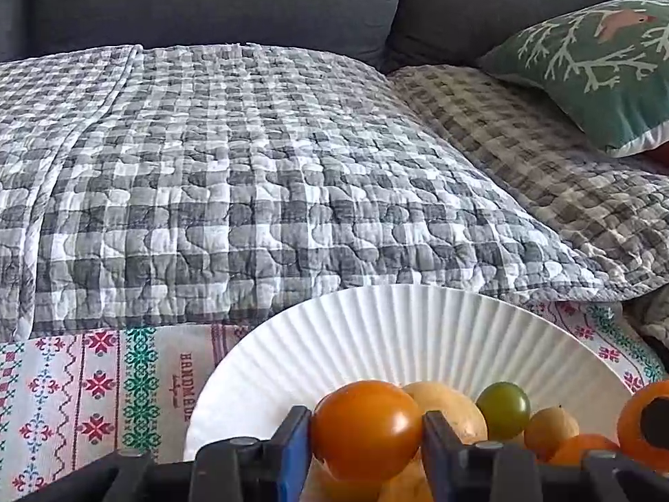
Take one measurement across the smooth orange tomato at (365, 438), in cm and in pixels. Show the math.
Actual size ≈ 3.0 cm
Edge pixels: (364, 481), (367, 380)
Size in the image = √((367 − 364)² + (481 − 380)²) = 101 px
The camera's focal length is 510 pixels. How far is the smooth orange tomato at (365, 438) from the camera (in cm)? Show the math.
Depth = focal length × actual size ÷ size in the image = 510 × 3.0 ÷ 101 = 15.1 cm
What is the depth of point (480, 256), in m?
0.32
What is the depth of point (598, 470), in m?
0.09
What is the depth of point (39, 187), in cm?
26.6
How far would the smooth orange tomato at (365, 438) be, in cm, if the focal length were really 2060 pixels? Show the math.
Depth = focal length × actual size ÷ size in the image = 2060 × 3.0 ÷ 101 = 61.2 cm
